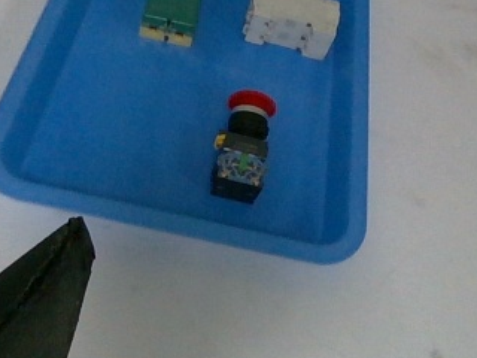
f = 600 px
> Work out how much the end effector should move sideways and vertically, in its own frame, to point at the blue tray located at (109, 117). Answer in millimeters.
left 126 millimeters, then down 160 millimeters
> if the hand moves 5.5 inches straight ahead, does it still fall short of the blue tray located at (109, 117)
yes
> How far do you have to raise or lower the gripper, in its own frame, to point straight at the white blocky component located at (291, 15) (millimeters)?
down 117 millimeters
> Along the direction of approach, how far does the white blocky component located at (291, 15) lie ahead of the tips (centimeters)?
39.2 centimeters
